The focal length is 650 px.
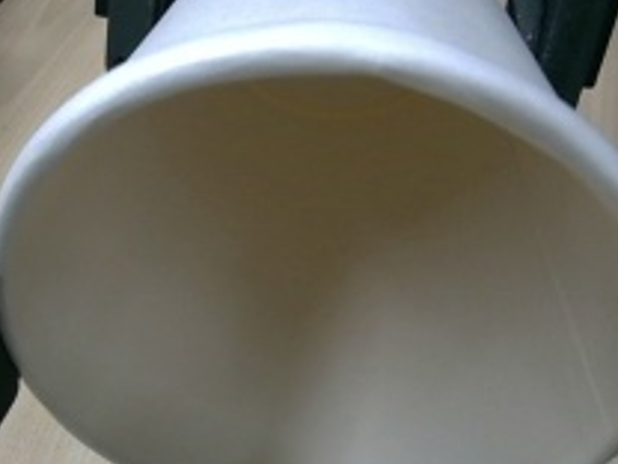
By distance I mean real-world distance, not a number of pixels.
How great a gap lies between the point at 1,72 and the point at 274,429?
0.820 ft

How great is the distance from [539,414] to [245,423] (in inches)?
1.54

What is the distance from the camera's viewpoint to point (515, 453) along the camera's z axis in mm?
85

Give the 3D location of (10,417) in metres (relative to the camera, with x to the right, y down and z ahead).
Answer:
(-0.085, 0.053, 0.178)

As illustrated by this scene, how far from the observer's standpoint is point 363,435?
0.309ft

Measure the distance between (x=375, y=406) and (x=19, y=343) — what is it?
1.97 inches

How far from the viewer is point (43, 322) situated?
8.0 cm

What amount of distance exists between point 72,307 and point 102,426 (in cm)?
1.7

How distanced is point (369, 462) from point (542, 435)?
2.3 centimetres

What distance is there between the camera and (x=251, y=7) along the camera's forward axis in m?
0.06

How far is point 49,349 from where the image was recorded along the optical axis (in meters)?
0.08

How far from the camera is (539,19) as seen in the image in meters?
0.11

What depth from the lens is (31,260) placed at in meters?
0.07

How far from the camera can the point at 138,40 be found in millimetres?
103

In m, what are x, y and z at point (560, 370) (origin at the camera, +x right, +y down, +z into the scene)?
(0.030, 0.016, 0.082)

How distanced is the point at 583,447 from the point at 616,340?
15 mm

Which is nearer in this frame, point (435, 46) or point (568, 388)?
point (435, 46)

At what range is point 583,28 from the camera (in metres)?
0.10

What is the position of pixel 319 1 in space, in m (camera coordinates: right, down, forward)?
(0.001, -0.022, 0.060)
